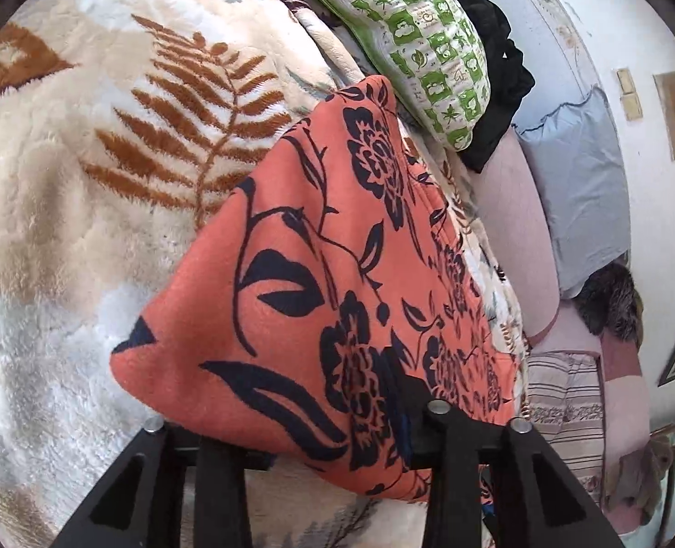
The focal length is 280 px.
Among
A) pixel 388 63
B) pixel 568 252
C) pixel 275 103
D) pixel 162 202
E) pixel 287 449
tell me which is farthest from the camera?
pixel 568 252

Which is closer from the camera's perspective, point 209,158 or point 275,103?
point 209,158

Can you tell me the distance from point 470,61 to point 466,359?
1.290ft

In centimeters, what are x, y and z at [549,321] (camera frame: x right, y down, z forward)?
(69.7, 15.1, 72.3)

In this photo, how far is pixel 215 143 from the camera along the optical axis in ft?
0.39

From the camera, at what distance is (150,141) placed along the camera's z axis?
89mm

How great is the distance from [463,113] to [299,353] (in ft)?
1.32

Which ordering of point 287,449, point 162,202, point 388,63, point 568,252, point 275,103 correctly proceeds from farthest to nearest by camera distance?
1. point 568,252
2. point 388,63
3. point 275,103
4. point 162,202
5. point 287,449

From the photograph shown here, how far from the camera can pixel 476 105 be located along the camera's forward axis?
31.8 cm

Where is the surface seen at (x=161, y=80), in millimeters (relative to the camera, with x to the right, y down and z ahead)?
(-89, -101, 97)

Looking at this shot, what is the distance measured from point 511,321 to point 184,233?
796 mm

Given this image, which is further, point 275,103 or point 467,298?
point 467,298

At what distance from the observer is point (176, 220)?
0.300 feet

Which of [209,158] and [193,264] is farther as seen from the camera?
[209,158]

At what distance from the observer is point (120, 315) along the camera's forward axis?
67 mm

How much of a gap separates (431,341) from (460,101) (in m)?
0.34

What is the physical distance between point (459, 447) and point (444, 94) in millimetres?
402

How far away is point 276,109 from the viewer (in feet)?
0.48

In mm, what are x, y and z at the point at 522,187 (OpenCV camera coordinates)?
(422, -200, 520)

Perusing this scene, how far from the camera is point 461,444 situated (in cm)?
6.1

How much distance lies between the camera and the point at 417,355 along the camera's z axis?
159 mm

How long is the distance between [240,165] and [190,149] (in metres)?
0.03

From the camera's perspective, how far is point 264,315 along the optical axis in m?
0.07
